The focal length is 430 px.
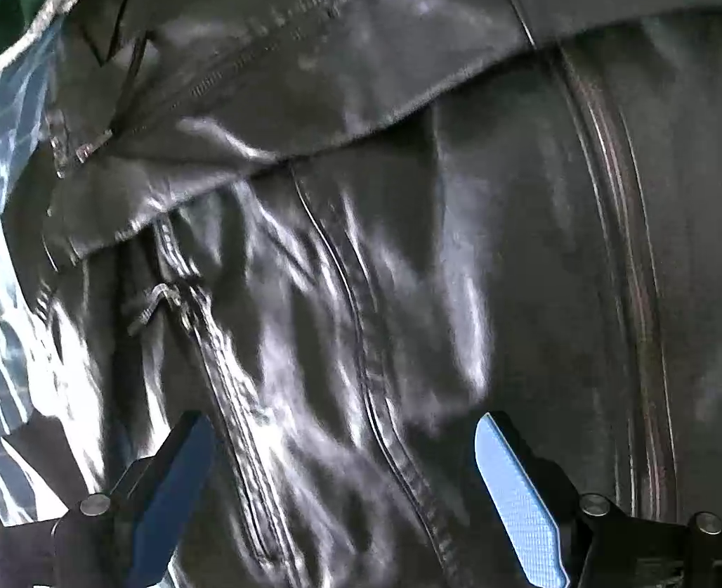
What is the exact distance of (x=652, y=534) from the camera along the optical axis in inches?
2.42

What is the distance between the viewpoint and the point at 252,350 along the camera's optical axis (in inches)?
6.89

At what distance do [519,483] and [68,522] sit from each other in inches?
3.81

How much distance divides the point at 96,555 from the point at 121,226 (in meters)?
0.170

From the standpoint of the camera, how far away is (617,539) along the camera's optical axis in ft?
0.202

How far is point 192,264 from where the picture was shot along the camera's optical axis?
186 millimetres

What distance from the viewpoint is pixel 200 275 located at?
0.185m

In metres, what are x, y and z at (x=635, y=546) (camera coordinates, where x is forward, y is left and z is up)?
(0.059, -0.053, -0.047)

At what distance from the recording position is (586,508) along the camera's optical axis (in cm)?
7.2

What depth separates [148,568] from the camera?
0.210 ft

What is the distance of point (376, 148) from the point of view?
0.528 ft

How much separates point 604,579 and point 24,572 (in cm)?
10.7

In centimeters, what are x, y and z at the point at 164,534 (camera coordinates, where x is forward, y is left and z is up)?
(7.4, 4.2, -5.1)
